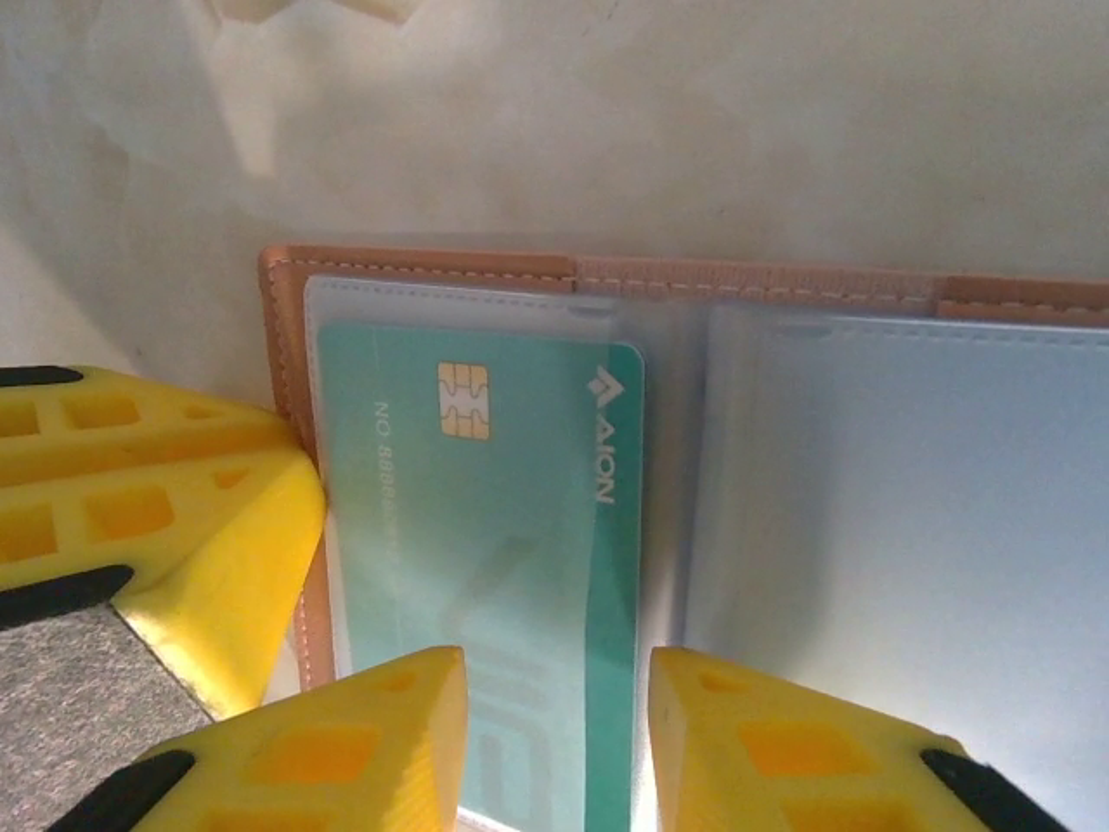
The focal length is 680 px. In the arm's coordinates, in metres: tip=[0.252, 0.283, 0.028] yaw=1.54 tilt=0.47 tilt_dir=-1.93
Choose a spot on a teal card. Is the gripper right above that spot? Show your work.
Teal card: pixel (503, 538)
Where the gripper would land: (587, 642)
Error right in the image ≈ -0.013 m
Error up in the image ≈ 0.015 m
Image right, in the arm's axes = (cos(yaw), sin(yaw)) = (cos(1.54), sin(1.54)) = (0.031, 1.000)
Image up, in the arm's axes = (-sin(yaw), cos(yaw)) = (-1.000, 0.031)
Move = error right × image right + error up × image up = -0.013 × (0.031, 1.000) + 0.015 × (-1.000, 0.031) = (-0.015, -0.013) m
Goal = tip + move = (0.252, 0.283) + (-0.015, -0.013) = (0.237, 0.270) m
Distance to move = √((-0.015)² + (-0.013)²) = 0.01985 m
Lined up (within 0.02 m)? 0.01985 < 0.02, so yes
